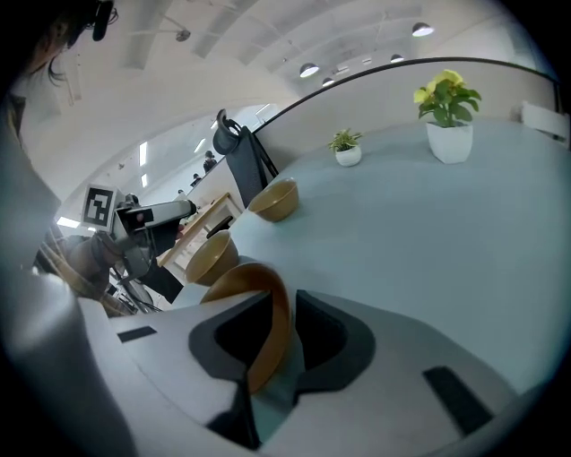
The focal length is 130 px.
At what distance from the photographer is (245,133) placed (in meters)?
0.47

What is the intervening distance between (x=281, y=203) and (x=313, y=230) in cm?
7.2

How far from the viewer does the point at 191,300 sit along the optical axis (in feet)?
0.73

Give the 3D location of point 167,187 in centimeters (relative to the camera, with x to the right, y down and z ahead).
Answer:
(-409.9, -138.6, 367.3)

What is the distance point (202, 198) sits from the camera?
1.44m

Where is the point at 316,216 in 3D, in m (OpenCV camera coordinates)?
(0.052, -0.020, 0.221)

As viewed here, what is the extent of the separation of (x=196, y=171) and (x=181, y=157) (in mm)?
791

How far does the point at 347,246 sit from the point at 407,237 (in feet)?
0.22

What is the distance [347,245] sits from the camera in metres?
0.15

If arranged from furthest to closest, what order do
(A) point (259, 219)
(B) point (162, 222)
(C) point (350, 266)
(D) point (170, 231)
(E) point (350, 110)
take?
(E) point (350, 110) → (A) point (259, 219) → (D) point (170, 231) → (B) point (162, 222) → (C) point (350, 266)

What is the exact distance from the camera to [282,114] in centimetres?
53.6

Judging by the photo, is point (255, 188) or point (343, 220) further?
point (255, 188)

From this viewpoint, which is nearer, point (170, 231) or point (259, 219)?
point (170, 231)

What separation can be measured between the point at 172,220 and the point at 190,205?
37 millimetres

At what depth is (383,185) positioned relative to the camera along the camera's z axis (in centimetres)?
18.8

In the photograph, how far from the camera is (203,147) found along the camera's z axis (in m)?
4.10

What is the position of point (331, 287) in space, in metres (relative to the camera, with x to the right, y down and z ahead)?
(0.046, 0.059, 0.126)

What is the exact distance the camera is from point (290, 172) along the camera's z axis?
50.5 centimetres

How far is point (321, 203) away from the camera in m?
0.24

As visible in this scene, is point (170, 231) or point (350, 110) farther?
point (350, 110)

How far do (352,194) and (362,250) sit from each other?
0.12 metres

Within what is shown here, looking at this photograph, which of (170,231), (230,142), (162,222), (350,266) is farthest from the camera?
(230,142)

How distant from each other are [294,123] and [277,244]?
2.077 feet
